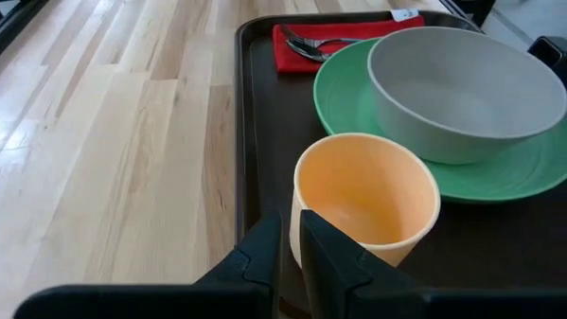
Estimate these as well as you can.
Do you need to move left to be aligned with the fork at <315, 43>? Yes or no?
No.

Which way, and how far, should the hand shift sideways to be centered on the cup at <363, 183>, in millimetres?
66mm to the right.

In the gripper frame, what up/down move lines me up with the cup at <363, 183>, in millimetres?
34mm down.

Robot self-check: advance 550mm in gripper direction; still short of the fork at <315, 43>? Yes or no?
No.

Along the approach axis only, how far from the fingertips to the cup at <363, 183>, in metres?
Roughly 0.126m.

